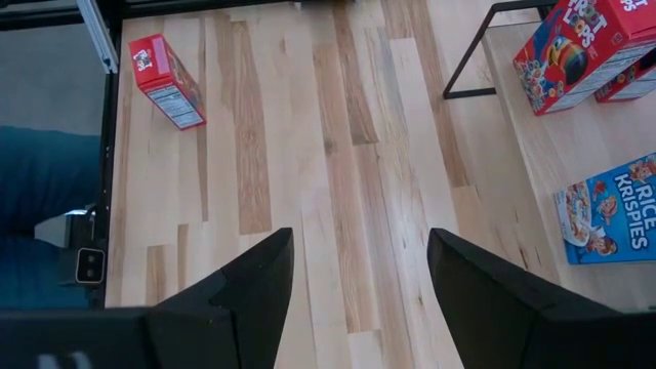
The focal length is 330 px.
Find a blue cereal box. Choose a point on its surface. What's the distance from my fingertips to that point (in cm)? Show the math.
Where the fingertips would meet: at (363, 243), depth ≈ 10.9 cm
Blue cereal box: at (607, 204), depth ≈ 26.6 cm
Forward = object depth − fingertip depth = 26.6 − 10.9 = 15.7 cm
Right of the fingertips ≈ 21.3 cm
Down from the fingertips ≈ -0.4 cm
Total distance = √(forward² + right² + down²) = √(15.7² + 21.3² + (-0.4)²) = 26.5 cm
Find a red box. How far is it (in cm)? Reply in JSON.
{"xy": [167, 83], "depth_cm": 41.1}
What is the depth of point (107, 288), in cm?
44.8
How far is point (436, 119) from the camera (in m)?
0.520
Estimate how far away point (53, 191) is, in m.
0.504
